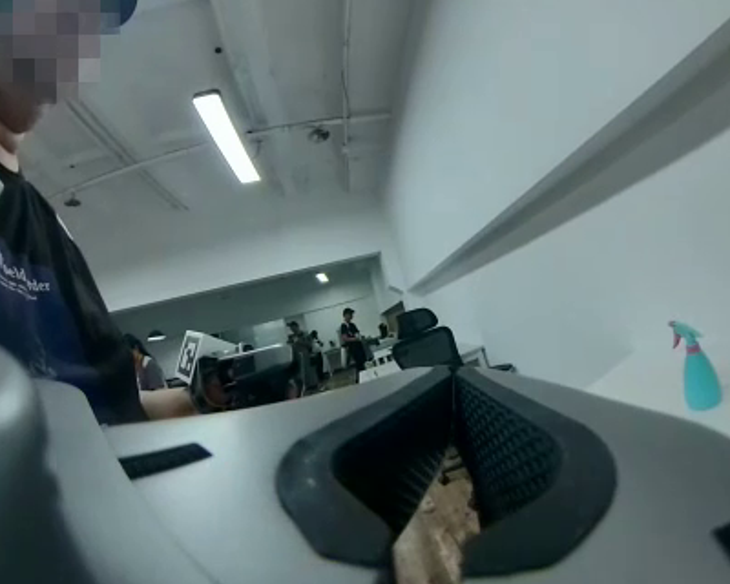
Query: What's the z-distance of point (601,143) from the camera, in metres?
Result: 0.538 metres.
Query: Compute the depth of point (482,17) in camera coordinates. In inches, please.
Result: I'd estimate 28.1 inches.
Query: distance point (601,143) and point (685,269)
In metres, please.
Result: roughly 0.470 metres
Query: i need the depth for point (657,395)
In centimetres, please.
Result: Around 44.2 centimetres.
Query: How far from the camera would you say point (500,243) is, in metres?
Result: The camera is 1.403 metres from point (500,243).
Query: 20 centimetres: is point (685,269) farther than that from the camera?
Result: Yes.
